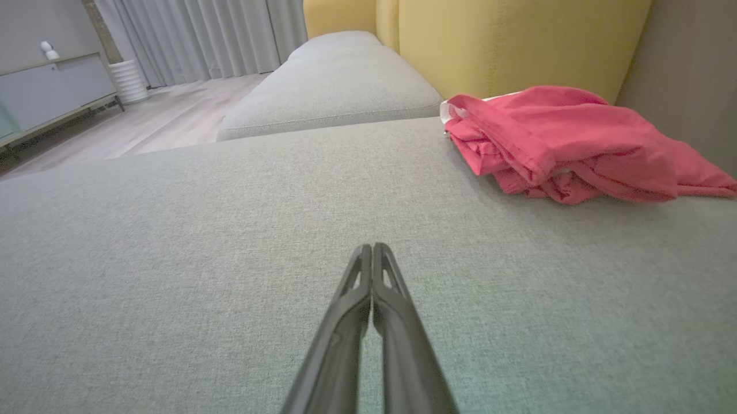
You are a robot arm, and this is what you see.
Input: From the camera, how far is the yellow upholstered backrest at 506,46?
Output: 50.8cm
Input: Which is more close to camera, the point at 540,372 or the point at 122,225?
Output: the point at 540,372
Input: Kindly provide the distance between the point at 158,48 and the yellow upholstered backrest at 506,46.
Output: 411.4cm
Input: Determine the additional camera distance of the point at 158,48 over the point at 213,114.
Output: 109.4cm
